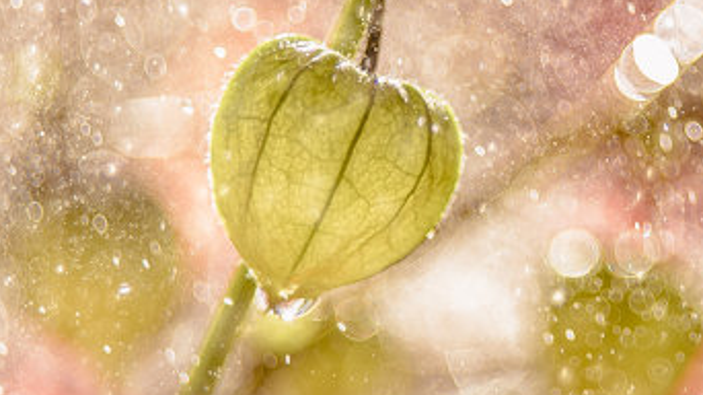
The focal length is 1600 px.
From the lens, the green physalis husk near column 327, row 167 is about 25.3 centimeters away.
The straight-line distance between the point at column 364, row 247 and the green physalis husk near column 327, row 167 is 1.6 centimeters.
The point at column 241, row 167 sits 25.0 centimeters from the camera.
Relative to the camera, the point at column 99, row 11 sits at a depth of 38.3 centimeters.
